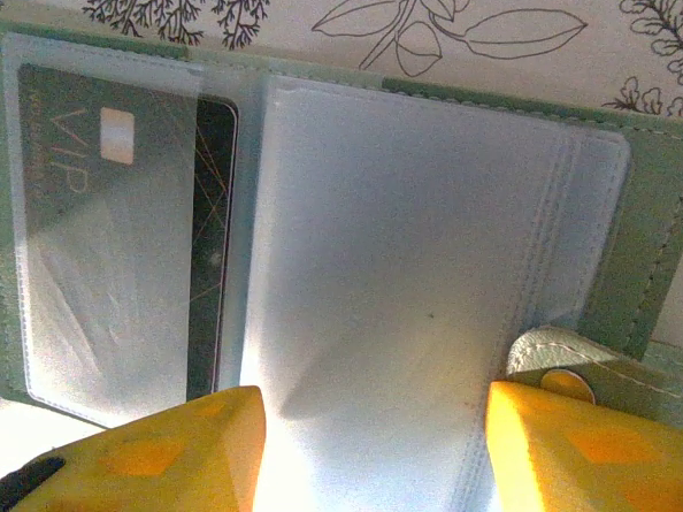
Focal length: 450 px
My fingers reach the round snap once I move 0.035 m right, 0.014 m up and 0.007 m back.
